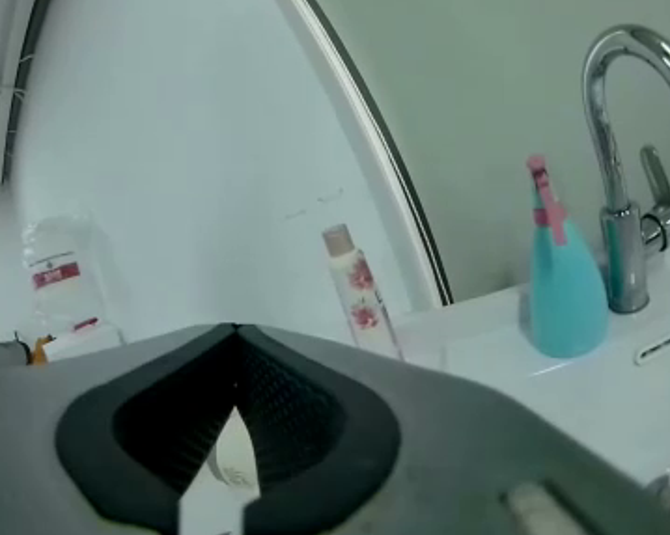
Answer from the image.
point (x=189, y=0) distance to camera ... 35.5 cm
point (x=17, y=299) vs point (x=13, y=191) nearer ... point (x=13, y=191)
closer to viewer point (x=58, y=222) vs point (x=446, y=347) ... point (x=446, y=347)
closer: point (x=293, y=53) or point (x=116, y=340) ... point (x=293, y=53)
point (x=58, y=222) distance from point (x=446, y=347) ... 124.9 cm
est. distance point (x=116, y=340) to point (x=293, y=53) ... 112.4 cm
